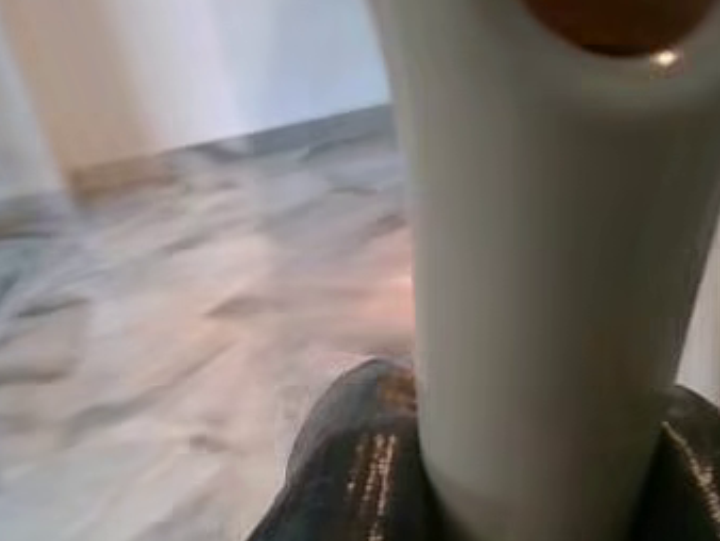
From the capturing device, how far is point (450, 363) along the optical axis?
0.212 feet

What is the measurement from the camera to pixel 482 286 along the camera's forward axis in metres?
0.060

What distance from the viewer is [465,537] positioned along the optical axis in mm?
73

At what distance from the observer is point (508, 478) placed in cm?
6.7

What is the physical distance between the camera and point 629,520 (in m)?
0.074

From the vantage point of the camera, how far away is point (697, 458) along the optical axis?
71 mm

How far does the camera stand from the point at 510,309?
0.195ft

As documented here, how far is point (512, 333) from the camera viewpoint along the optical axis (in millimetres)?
60

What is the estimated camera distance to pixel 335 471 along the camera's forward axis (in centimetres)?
7.2
